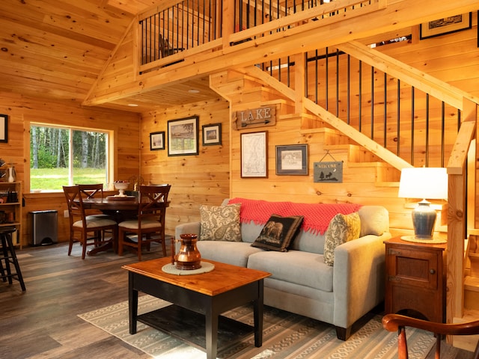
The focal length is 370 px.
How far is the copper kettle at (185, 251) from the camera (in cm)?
249.8
